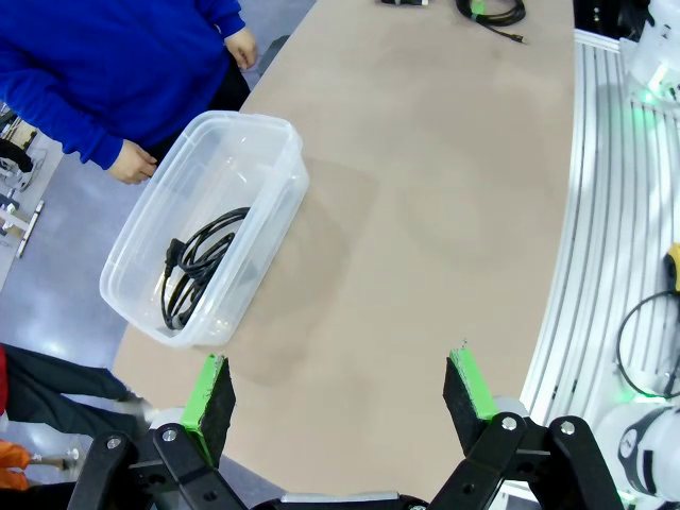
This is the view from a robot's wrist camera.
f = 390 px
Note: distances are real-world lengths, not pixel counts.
the spot at column 452, row 71 to the spot at column 412, row 375 straight line:
0.505 meters
the spot at column 597, row 384 distance from lens:
0.487 meters
sensor-to-spot at column 257, row 137 distance:
0.548 meters
range the spot at column 397, row 346 to the spot at column 257, row 137:
0.360 meters
